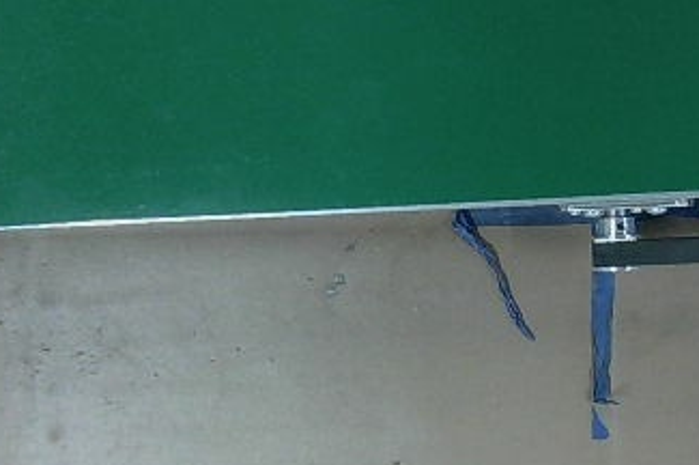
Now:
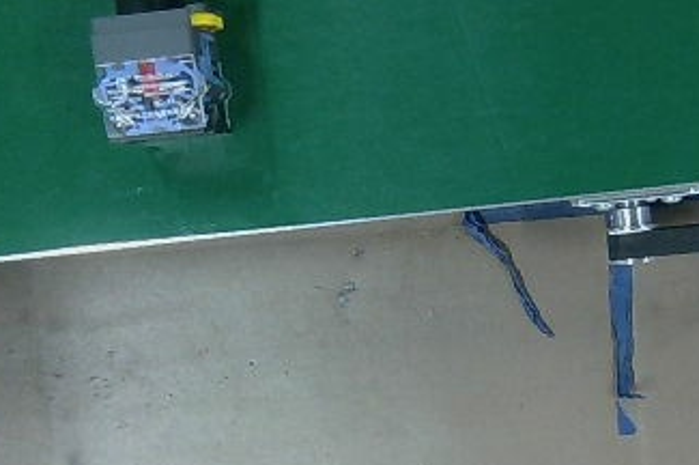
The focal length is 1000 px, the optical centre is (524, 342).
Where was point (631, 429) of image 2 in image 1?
[604, 434]
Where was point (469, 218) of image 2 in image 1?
[460, 219]
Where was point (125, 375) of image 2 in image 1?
[113, 353]
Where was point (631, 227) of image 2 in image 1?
[616, 236]
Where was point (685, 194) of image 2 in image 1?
[670, 206]
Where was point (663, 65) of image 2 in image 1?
[656, 81]
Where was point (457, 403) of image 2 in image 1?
[436, 399]
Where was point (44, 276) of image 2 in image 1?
[40, 250]
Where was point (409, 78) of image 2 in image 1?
[412, 78]
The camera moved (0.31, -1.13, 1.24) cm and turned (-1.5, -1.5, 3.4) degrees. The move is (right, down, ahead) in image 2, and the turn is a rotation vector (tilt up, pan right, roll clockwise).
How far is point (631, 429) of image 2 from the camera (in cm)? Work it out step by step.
Match in image 1: (604, 434)
Lens distortion: small
With the camera's turn undone = (604, 434) rotated by (1.5, 1.5, -3.4) degrees = (635, 402)
Parallax in y = 402 - 429 = -27 px
Pixels from centre = 402 - 342 = 60 px
Depth = (focal length * move down - pixels from centre * move ahead) / parallax = (1000 * (-1.13) - 60 * 1.24) / (-27) = (-1130 - 74.4) / (-27) = -1204.4 / (-27) = 44.6 cm
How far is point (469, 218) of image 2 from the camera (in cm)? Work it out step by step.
Match in image 1: (460, 219)
Lens distortion: small
With the camera's turn undone = (460, 219) rotated by (1.5, 1.5, -3.4) degrees = (478, 196)
Parallax in y = 196 - 218 = -22 px
Pixels from centre = 196 - 342 = -146 px
Depth = (focal length * move down - pixels from centre * move ahead) / parallax = (1000 * (-1.13) - (-146) * 1.24) / (-22) = (-1130 - (-181.04)) / (-22) = -948.96 / (-22) = 43.1 cm
